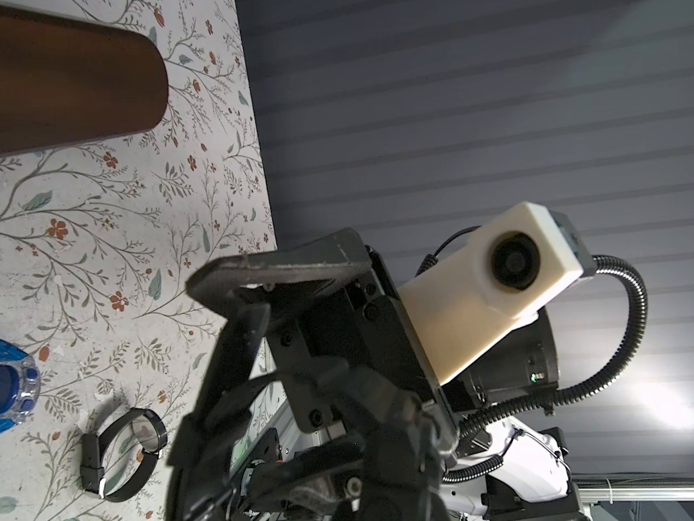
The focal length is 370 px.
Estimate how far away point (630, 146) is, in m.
0.643
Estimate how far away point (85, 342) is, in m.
0.312
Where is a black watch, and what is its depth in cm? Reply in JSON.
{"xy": [150, 430], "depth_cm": 33.6}
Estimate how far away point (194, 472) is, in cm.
9.2
